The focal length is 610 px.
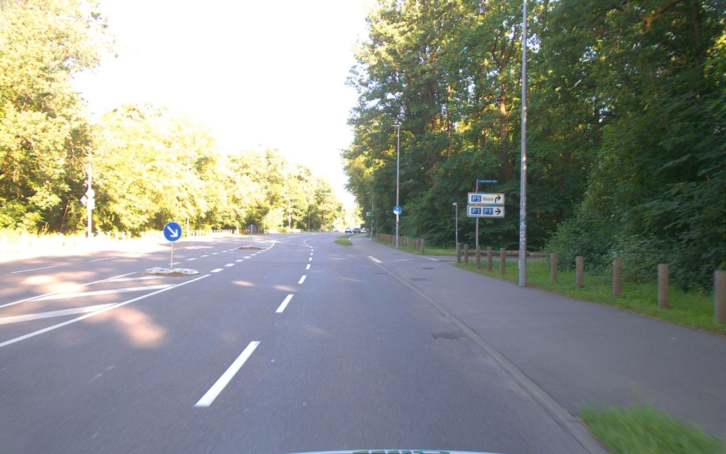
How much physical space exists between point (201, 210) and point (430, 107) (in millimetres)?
35407

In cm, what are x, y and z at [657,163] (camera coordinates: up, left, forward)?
(133, -675, 1426)

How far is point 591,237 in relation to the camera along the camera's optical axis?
2007cm

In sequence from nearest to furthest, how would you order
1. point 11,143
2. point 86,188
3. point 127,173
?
1. point 11,143
2. point 86,188
3. point 127,173

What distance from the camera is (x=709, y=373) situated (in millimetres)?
6546

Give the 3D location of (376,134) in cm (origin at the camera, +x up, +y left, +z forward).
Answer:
(769, -71, 5559)

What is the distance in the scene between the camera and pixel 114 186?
49.6 m

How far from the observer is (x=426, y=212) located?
4669 centimetres

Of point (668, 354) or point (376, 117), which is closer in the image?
point (668, 354)

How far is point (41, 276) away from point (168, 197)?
41436 mm

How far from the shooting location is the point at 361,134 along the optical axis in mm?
56354

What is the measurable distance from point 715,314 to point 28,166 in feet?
125

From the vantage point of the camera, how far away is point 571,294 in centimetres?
1383

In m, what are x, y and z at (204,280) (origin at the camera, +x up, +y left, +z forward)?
(-1.56, 4.76, 17.68)

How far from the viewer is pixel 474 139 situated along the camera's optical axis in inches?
1759

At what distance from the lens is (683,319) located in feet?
32.5

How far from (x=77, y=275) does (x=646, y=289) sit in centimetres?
1492

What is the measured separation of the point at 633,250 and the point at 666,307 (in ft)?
12.0

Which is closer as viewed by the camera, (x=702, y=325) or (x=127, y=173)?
(x=702, y=325)

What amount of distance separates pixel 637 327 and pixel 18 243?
38.2 meters

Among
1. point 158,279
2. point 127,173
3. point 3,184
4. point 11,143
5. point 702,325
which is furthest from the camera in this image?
point 127,173

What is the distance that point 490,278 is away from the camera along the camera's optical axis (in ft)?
62.2

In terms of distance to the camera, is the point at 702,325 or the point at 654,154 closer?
the point at 702,325
